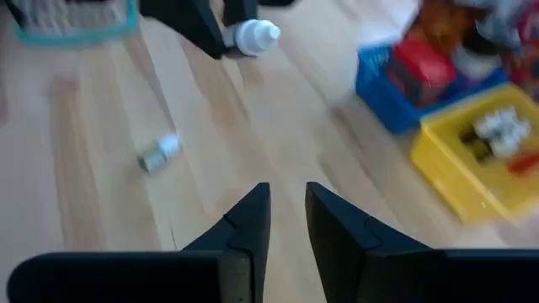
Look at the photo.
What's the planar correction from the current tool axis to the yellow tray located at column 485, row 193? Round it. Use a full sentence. In the tool frame, pointing the fingers straight at the yellow tray located at column 485, row 193 calls for a shift of 18 cm to the right and 6 cm down.
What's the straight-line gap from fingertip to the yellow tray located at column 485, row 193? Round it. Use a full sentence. The Euclidean distance from the gripper fingertips to the yellow tray is 22 cm.
